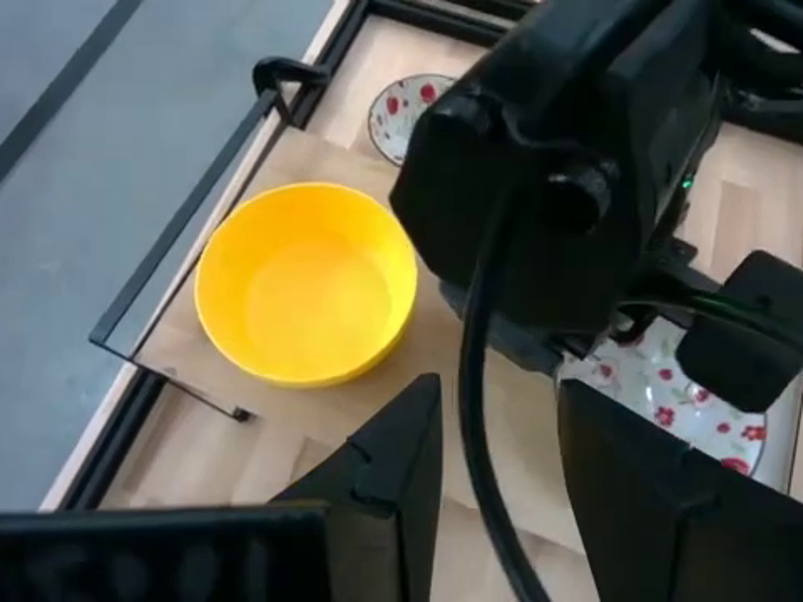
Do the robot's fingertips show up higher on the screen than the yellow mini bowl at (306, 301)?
no
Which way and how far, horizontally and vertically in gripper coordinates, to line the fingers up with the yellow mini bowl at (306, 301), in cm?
left by 11.1 centimeters, then down by 6.3 centimeters
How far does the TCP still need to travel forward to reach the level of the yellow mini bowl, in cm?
24.0 centimeters
